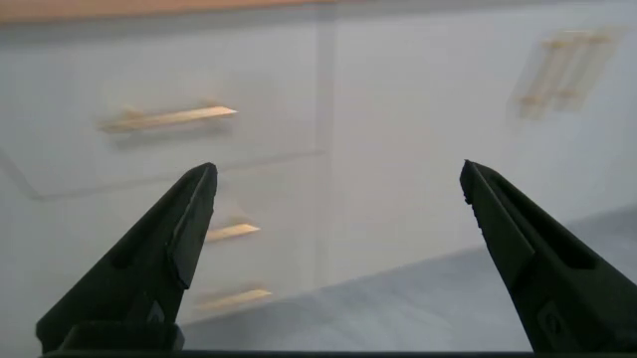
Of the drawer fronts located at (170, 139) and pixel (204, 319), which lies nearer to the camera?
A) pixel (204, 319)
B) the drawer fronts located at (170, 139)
B)
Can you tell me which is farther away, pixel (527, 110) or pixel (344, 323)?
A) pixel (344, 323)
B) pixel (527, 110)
A)
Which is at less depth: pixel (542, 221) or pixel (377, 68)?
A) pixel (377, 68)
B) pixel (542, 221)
B)
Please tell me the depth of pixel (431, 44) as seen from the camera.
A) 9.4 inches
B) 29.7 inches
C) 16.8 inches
C)
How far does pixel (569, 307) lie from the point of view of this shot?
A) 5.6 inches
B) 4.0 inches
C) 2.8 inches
C)
